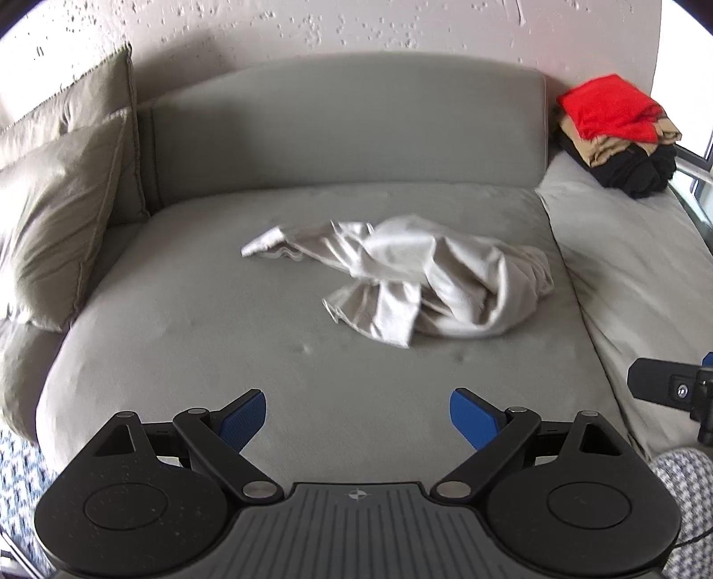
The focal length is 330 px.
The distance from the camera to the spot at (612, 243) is 39.5 centimeters.
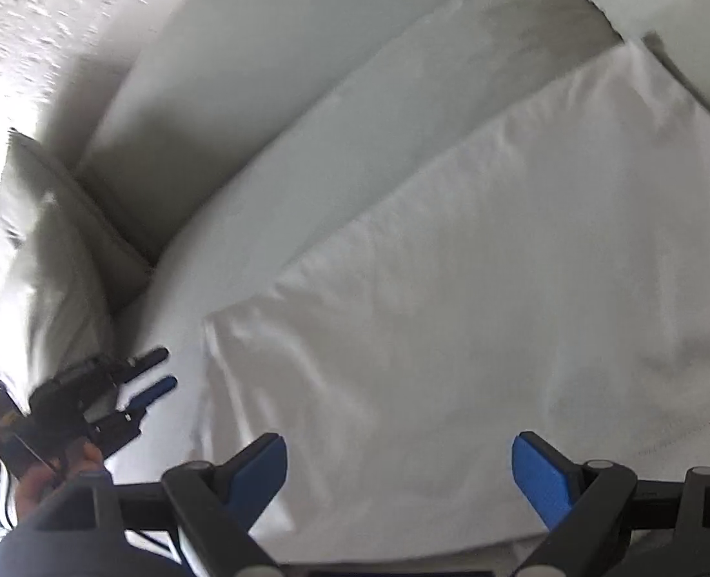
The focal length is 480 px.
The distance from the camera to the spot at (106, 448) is 34.0 centimeters.
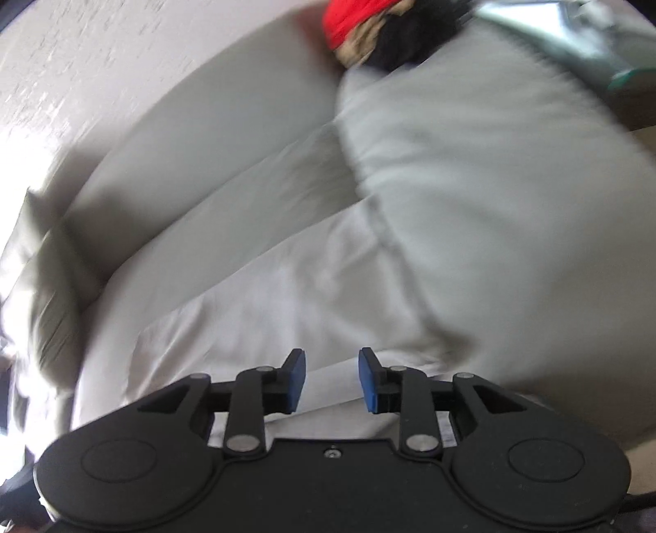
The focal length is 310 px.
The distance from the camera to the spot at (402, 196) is 28.1 centimeters.
